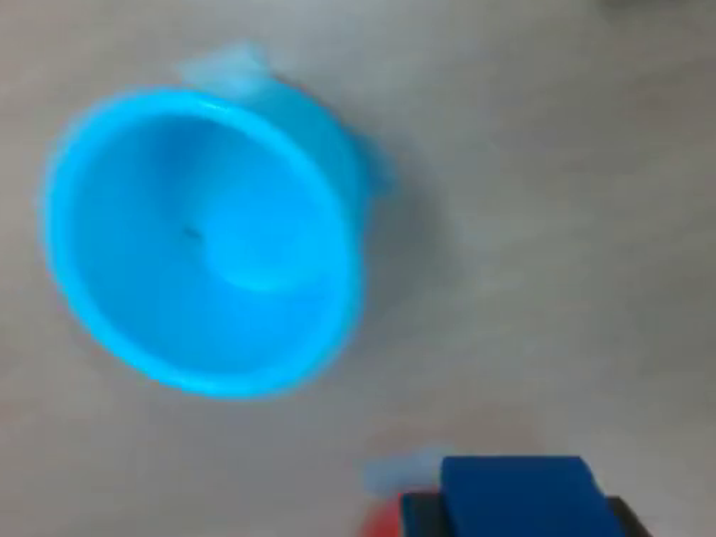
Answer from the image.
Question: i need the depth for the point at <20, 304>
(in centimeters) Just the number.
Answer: 37.7

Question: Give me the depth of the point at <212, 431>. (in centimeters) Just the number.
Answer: 38.4

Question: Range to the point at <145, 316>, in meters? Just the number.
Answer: 0.300

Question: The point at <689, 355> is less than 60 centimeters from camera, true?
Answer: Yes

